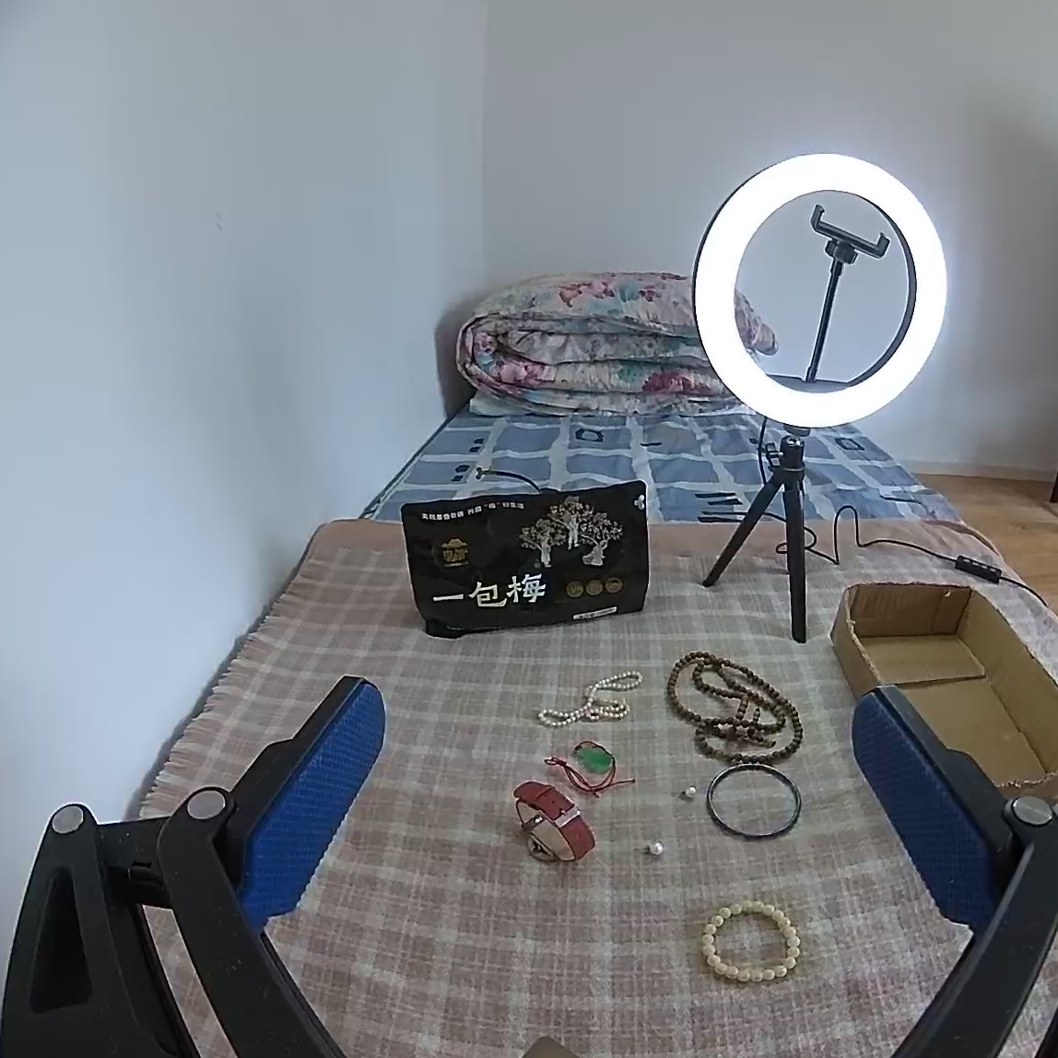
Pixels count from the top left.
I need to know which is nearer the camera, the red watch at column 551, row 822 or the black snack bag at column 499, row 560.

the red watch

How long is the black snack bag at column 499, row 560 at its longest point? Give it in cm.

approximately 23.8 cm

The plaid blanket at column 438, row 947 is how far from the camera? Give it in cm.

approximately 26.9 cm

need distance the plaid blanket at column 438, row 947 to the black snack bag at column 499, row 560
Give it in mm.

approximately 360 mm

